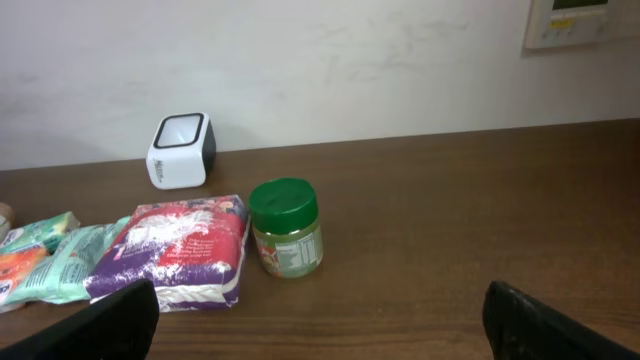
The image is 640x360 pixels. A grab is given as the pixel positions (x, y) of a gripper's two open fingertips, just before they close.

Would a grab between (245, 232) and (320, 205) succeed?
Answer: Yes

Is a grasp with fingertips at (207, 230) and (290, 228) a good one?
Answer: No

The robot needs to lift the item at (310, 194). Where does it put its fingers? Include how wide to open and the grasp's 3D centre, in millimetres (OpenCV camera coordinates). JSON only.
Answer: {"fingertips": [[243, 227], [327, 211]], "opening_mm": 87, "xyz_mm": [-31, 41, 329]}

